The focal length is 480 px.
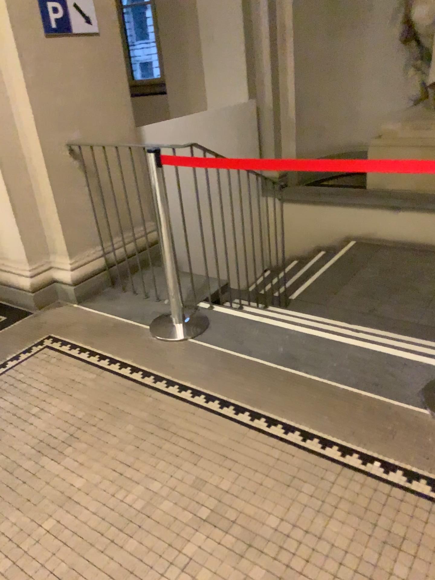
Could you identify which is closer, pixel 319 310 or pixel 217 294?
pixel 217 294

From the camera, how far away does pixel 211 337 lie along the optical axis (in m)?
2.63

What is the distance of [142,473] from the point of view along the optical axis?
180 centimetres

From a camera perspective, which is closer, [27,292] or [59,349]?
[59,349]

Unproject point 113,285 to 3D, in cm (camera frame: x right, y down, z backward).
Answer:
(-74, 1, -342)

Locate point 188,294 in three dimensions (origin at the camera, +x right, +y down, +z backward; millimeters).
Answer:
(-188, 72, -3150)

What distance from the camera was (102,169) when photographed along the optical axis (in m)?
3.14

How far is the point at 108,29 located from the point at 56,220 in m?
1.31

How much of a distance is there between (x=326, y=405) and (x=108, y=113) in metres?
2.42

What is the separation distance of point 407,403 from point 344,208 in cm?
325

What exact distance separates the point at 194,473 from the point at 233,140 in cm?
371

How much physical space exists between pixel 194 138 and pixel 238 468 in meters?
3.26

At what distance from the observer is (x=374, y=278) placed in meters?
4.22

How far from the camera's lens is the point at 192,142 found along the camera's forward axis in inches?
170

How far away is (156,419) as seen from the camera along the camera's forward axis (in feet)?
6.80

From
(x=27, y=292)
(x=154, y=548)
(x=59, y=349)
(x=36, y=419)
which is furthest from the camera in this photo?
(x=27, y=292)

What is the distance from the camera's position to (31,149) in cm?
295

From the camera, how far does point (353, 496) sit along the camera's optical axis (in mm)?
1614

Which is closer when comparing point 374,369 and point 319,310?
point 374,369

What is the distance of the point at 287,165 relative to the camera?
1.99 metres

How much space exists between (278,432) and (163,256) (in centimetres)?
118

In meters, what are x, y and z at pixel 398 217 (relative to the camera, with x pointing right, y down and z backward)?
(1.78, -0.65, -4.67)

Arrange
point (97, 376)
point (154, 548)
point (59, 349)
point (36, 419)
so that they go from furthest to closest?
point (59, 349) > point (97, 376) > point (36, 419) > point (154, 548)
